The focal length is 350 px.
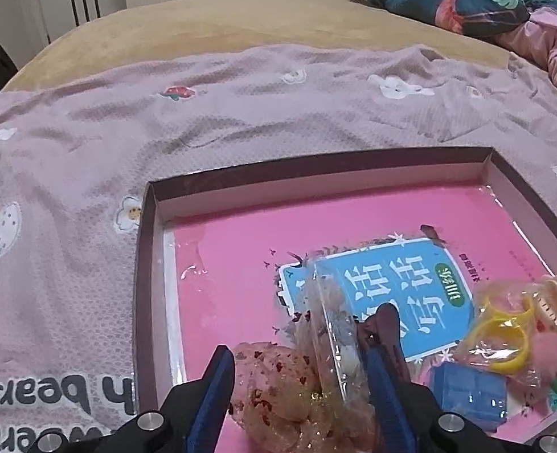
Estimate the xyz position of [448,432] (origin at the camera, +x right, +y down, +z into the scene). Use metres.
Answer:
(0.039, 0.047, 0.064)

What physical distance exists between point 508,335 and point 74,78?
741 mm

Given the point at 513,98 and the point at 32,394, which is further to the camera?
the point at 513,98

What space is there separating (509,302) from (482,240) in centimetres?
7.8

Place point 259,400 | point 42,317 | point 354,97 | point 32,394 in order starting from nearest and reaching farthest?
point 259,400 < point 32,394 < point 42,317 < point 354,97

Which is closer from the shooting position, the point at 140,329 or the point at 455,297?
the point at 140,329

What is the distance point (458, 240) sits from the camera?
246 mm

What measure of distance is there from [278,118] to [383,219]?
0.151m

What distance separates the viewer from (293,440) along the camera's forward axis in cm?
13.1

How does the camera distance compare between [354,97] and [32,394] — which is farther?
[354,97]

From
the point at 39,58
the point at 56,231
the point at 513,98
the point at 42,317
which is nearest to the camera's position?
the point at 42,317

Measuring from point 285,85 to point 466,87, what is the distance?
11.28 inches

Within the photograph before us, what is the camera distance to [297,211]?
0.266 metres

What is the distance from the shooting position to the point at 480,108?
40.6cm

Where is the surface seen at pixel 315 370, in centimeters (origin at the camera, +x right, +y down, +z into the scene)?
(1.6, 6.4, 14.7)

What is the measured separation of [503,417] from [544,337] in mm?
58

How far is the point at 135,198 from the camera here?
26.3 centimetres

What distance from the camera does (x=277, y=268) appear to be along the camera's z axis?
0.746ft

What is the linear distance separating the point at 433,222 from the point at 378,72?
0.914ft

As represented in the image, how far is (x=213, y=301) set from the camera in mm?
211

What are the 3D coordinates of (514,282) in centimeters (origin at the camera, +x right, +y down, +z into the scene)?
(16.1, 3.4, 19.9)

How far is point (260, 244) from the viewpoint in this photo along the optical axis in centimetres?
24.2

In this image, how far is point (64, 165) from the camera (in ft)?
0.989
